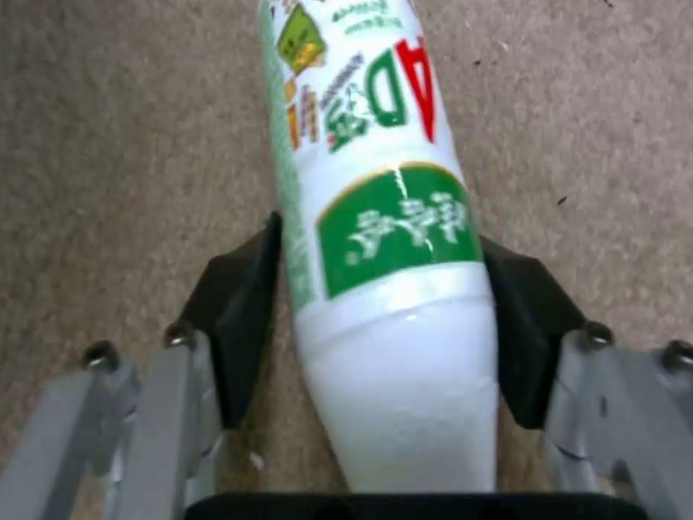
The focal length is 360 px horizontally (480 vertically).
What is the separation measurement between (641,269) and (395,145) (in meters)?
0.09

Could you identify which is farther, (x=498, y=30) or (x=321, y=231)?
(x=498, y=30)

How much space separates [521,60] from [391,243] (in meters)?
0.09

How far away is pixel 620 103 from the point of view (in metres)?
0.13

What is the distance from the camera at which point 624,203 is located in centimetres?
12.2

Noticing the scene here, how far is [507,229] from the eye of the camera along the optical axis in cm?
12.3

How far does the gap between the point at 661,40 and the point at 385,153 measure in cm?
12.8

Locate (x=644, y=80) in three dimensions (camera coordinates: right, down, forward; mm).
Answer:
(111, -50, 134)

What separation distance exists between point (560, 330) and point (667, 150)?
0.288ft

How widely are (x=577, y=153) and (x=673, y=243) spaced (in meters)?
0.04

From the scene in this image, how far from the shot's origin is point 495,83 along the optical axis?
131 mm

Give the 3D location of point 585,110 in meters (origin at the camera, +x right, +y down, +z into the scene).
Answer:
(0.085, -0.040, 0.128)

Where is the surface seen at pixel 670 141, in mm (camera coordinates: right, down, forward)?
(116, -32, 128)

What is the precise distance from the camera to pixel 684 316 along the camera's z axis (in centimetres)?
11.3

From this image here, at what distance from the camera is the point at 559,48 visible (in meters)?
0.13

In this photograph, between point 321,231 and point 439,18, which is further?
point 439,18

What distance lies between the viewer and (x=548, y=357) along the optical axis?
0.08 m

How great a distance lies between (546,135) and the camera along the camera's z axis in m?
0.13

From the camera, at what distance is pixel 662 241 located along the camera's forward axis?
119 mm

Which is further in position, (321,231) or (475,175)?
(475,175)

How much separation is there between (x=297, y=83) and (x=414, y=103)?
0.04m
